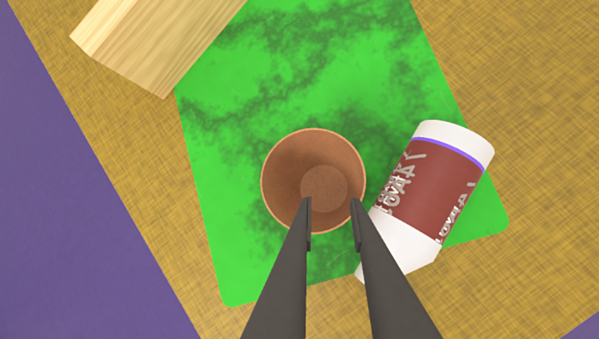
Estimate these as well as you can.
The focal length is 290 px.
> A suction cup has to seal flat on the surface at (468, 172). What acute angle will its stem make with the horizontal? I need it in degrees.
Roughly 58°
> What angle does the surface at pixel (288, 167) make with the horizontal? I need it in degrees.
Roughly 77°
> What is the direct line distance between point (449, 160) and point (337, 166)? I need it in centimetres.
Roughly 9.6 cm
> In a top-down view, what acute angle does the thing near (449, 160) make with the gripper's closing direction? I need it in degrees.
Roughly 60°
